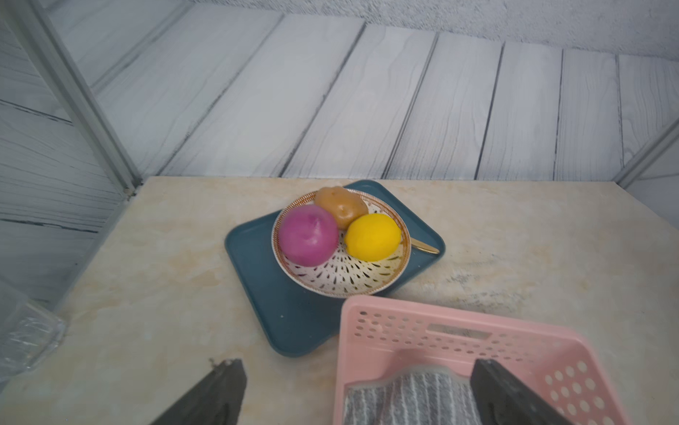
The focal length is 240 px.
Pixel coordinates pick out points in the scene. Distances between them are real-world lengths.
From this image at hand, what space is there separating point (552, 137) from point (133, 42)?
0.813 meters

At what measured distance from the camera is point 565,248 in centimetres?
43.6

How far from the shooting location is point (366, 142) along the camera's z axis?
51.0 centimetres

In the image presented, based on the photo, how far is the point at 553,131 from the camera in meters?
0.548

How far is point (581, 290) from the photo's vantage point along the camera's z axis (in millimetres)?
374

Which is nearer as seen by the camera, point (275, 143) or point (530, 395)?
point (530, 395)

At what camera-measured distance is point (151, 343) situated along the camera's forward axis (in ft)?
0.908

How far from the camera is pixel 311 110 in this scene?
18.01 inches

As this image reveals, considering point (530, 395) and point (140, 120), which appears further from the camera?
point (140, 120)

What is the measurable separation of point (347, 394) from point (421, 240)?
0.249 meters

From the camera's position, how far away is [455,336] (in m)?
0.262

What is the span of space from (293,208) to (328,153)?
21.4cm

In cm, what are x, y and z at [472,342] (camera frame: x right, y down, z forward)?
(14.6, 13.4, 26.1)

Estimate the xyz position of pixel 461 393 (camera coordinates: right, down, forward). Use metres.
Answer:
(0.129, 0.179, 0.250)

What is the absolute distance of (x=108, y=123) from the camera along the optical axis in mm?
422

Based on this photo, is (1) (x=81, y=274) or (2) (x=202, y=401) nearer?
(2) (x=202, y=401)

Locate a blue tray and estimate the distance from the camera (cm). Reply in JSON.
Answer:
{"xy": [258, 268], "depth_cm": 35.0}

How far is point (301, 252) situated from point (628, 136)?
2.732ft
